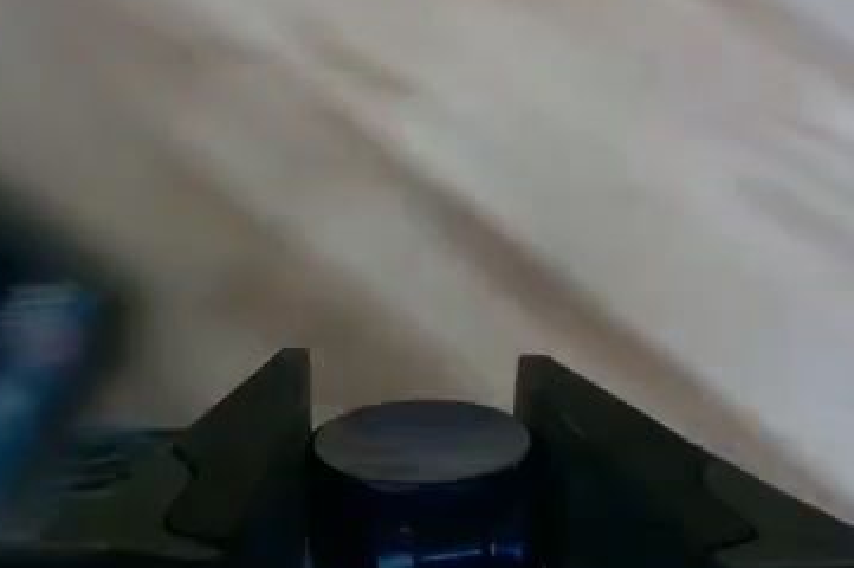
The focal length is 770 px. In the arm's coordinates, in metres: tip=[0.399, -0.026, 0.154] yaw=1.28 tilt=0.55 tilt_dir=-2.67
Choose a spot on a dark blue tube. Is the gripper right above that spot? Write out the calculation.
Dark blue tube: pixel (412, 545)
Going straight down, the gripper lands at: (418, 402)
Offset right in the picture ≈ 0.009 m
Offset up in the picture ≈ -0.012 m
Picture right, in the arm's axes = (cos(yaw), sin(yaw)) = (cos(1.28), sin(1.28)) = (0.287, 0.958)
Picture up, in the arm's axes = (-sin(yaw), cos(yaw)) = (-0.958, 0.287)
Move = offset right × picture right + offset up × picture up = 0.009 × (0.287, 0.958) + (-0.012) × (-0.958, 0.287) = (0.014, 0.005) m
Goal = tip + move = (0.399, -0.026) + (0.014, 0.005) = (0.413, -0.021) m
Length of the move = √(0.014² + 0.005²) = 0.015 m
Lined up (within 0.02 m)? 0.015 < 0.02, so yes
